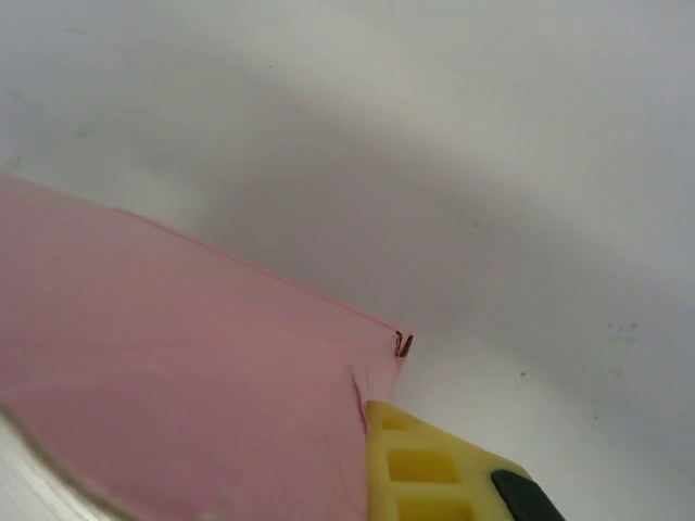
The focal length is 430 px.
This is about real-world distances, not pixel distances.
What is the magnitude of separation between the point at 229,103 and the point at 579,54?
259 millimetres

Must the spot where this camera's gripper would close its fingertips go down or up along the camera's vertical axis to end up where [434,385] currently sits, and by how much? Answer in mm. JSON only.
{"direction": "down", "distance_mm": 36}

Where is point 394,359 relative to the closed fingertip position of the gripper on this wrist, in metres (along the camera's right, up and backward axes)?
(0.025, -0.022, -0.151)

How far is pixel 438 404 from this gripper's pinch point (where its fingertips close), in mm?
158

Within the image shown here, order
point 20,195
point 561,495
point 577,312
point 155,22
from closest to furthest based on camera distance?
1. point 561,495
2. point 577,312
3. point 20,195
4. point 155,22

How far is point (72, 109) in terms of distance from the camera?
12.18 inches

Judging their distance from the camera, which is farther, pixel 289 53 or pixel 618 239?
pixel 289 53

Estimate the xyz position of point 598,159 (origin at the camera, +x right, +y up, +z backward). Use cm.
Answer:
(16.7, 6.8, -28.2)

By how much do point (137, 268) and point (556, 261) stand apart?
0.254 metres

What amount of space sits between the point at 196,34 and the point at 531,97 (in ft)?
0.846

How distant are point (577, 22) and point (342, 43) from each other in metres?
0.179

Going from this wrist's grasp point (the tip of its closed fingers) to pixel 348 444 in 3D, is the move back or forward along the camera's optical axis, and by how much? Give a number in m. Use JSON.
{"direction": "back", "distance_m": 0.020}

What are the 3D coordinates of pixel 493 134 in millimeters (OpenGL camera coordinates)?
(99, 87, -290)

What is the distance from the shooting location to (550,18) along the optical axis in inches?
12.62

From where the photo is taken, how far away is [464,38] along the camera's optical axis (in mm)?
318

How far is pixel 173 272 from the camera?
252 mm

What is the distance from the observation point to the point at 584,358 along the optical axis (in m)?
0.242

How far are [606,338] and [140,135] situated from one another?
1.089 ft

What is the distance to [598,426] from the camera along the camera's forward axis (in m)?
0.230

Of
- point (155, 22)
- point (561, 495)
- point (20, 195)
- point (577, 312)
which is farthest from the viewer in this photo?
point (155, 22)

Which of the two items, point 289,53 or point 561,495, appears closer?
point 561,495

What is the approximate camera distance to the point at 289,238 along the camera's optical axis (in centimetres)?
27.1

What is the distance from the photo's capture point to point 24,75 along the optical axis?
12.63 inches

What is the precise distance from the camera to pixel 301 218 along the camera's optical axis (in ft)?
0.902

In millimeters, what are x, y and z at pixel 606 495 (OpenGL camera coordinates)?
(134, -123, -220)
